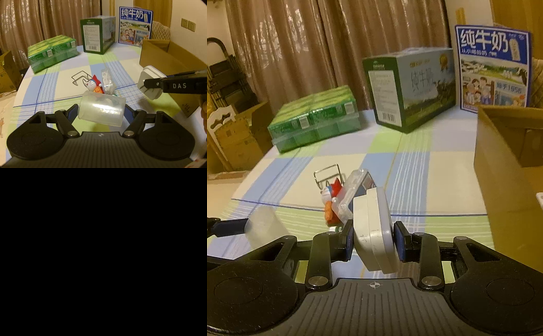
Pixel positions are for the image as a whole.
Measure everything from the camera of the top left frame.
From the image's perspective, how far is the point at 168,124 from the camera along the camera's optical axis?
5.9cm

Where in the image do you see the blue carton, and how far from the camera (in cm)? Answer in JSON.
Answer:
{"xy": [135, 25], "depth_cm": 53.9}

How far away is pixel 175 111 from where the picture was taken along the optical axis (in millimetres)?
236

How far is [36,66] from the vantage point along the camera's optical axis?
0.387 metres

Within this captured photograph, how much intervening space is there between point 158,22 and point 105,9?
73.8cm

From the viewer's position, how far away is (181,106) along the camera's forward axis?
23.7cm

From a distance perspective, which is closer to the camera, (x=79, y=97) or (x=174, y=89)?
(x=174, y=89)

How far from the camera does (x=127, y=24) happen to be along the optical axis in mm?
557

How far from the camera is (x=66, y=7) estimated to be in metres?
0.989

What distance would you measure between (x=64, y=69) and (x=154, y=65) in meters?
0.392

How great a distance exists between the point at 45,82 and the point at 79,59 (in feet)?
0.723

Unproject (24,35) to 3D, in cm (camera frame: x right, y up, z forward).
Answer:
(-116.4, 71.3, 99.1)

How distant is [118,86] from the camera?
0.338 meters

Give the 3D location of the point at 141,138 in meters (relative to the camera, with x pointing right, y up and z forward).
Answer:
(0.027, -0.037, 0.051)

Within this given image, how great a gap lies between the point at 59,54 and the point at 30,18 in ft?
3.936

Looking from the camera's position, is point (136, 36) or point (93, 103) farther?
point (136, 36)

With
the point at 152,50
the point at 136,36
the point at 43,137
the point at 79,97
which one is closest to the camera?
the point at 43,137

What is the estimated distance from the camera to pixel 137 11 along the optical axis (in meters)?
0.465
